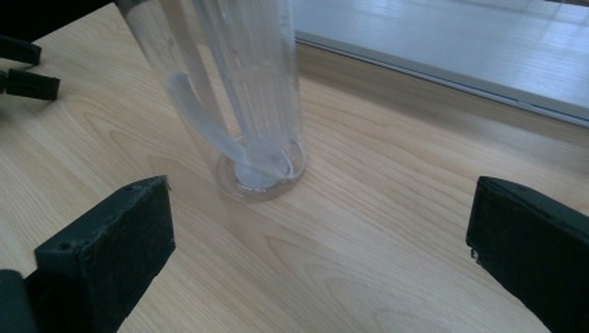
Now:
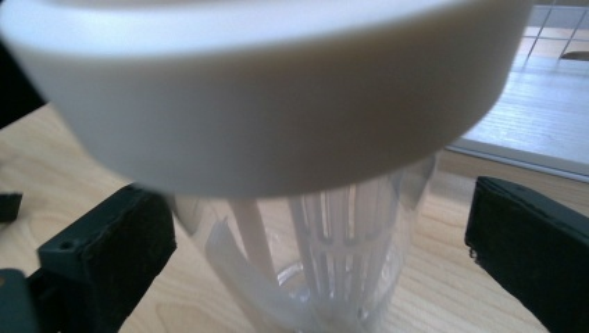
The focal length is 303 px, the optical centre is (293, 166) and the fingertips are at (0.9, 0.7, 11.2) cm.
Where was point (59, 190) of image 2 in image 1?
[87, 82]
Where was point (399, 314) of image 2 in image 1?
[313, 173]
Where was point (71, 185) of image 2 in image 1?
[96, 79]
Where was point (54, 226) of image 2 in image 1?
[84, 107]
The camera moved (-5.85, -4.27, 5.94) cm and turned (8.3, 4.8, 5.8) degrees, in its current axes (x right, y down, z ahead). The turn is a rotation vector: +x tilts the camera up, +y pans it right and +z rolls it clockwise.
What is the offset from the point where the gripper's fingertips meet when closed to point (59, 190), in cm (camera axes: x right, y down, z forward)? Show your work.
In image 1: (87, 82)
Lens distortion: small
With the camera's turn undone = (87, 82) rotated by (-8.3, -4.8, -5.8) degrees = (48, 147)
Parallax in y = 147 - 190 = -43 px
Pixels from centre = 147 - 166 = -19 px
Depth = (focal length * move down - pixels from centre * move ahead) / parallax = (303 * (-4.27) - (-19) * 5.94) / (-43) = (-1293.81 - (-112.86)) / (-43) = -1180.95 / (-43) = 27.5 cm
Right of the camera ≈ -21.6 cm
Down from the camera ≈ 2.3 cm
From the fingertips = (right, down, depth) - fingertips = (-21.6, 2.3, 27.5) - (0.9, 0.7, 11.2) = (-22.5, 1.6, 16.3) cm
Between the fingers? no
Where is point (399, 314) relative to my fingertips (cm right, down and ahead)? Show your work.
In image 1: (313, 173)
Lens distortion: small
With the camera's turn undone = (313, 173) rotated by (-8.3, -4.8, -5.8) degrees = (291, 216)
Parallax in x = 291 - 399 = -108 px
Pixels from centre = 291 - 293 = -2 px
Depth = (focal length * move right - pixels from centre * move ahead) / parallax = (303 * (-5.85) - (-2) * 5.94) / (-108) = (-1772.55 - (-11.88)) / (-108) = -1760.67 / (-108) = 16.3 cm
Right of the camera = (x - centre x) * depth / focal length = (399 - 293) * 16.3 / 303 = 5.7 cm
Down from the camera = (y - centre y) * depth / focal length = (314 - 166) * 16.3 / 303 = 8.0 cm
From the fingertips = (right, down, depth) - fingertips = (5.7, 8.0, 16.3) - (0.9, 0.7, 11.2) = (4.8, 7.3, 5.1) cm
Between the fingers? no
